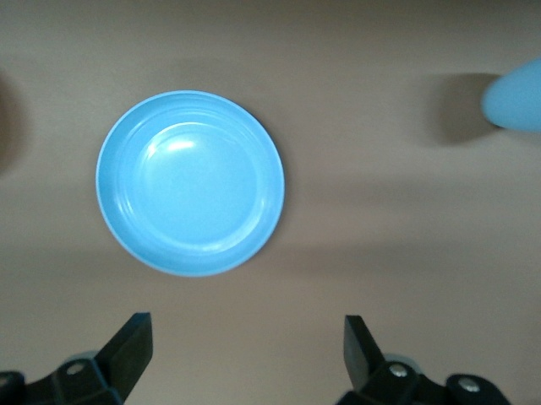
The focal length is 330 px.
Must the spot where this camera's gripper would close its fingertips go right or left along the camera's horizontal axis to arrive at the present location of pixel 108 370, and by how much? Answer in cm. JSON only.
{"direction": "left", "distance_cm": 4.6}

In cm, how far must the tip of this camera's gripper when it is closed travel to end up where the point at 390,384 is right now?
8.0

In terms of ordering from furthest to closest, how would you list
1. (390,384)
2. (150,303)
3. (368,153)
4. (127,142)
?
(150,303)
(368,153)
(127,142)
(390,384)

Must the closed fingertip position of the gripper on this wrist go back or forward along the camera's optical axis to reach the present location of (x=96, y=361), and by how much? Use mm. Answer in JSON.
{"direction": "back", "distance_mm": 51}

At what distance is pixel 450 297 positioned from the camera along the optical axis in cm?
40.0

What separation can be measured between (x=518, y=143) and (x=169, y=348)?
48.1cm

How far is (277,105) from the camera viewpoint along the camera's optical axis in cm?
35.8

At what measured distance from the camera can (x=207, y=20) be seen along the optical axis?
1.120 feet

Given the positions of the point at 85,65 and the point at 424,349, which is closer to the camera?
the point at 85,65

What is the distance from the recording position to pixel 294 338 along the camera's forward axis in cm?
40.6

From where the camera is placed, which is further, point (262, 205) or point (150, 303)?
point (150, 303)

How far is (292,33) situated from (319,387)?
0.427 metres

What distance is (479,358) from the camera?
416 mm

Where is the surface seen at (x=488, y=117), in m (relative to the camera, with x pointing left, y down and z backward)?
(-0.240, -0.096, -0.360)

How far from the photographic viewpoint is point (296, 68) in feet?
1.152

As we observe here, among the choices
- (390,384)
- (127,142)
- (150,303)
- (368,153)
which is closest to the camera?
(390,384)

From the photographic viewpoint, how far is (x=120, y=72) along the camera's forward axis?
349 mm

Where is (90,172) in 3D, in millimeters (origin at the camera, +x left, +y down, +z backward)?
(206, -35, -367)

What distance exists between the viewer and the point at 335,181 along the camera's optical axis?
373 mm

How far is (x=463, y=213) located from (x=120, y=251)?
0.407m

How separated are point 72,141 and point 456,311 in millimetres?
498

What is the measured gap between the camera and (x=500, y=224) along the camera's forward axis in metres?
0.385

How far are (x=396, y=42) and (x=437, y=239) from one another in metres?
0.228

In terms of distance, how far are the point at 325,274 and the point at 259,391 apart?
178 mm

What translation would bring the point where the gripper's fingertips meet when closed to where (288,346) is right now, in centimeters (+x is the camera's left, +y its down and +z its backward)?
(-3.1, 11.9, -24.4)

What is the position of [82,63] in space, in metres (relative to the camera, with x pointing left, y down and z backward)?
(0.203, -0.150, -0.346)

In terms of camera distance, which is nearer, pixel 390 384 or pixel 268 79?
pixel 390 384
